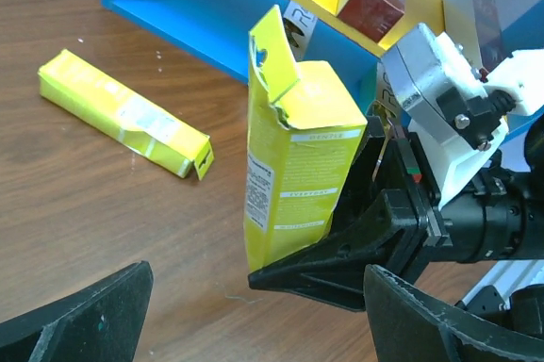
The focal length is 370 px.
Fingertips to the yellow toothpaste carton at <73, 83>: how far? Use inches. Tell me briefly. The yellow toothpaste carton at <73, 83> sits 11.7 inches from the gripper's fingertips.
